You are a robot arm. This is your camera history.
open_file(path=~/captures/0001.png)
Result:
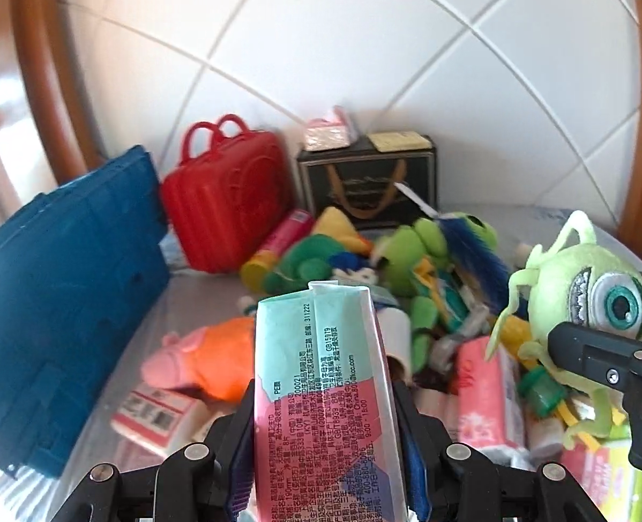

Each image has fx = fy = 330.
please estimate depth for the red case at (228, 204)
roughly 54.8 centimetres

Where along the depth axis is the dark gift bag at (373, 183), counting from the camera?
roughly 63.4 centimetres

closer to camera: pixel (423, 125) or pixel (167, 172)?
pixel (423, 125)

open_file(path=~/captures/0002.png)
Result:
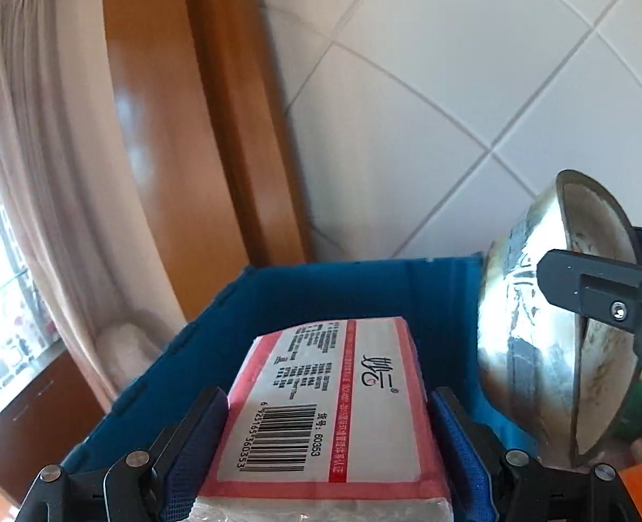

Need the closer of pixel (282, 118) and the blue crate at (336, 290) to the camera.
the blue crate at (336, 290)

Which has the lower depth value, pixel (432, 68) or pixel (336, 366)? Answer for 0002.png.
pixel (336, 366)

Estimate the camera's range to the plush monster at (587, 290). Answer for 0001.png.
roughly 9.9 centimetres

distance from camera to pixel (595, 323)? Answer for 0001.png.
roughly 9.3 centimetres

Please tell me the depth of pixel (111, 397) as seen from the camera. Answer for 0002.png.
roughly 102.7 centimetres

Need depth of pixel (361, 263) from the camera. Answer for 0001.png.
roughly 46.5 centimetres

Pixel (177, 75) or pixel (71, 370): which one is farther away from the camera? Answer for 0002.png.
pixel (71, 370)

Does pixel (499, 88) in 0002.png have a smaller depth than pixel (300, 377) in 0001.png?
no

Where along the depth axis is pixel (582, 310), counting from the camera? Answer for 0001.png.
roughly 9.8 centimetres

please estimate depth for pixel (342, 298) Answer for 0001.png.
roughly 10.9 centimetres

